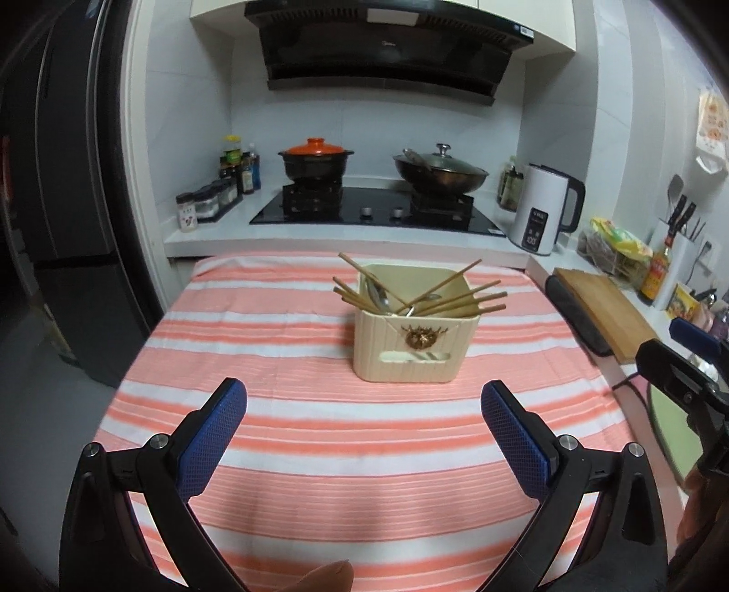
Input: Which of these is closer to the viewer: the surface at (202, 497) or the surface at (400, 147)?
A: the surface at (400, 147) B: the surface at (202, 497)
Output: B
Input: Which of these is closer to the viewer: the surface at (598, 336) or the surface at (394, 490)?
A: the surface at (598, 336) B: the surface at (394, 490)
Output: B
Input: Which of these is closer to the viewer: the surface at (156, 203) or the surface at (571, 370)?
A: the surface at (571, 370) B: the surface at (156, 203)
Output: A
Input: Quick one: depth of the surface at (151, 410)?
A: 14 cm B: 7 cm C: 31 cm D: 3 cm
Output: C
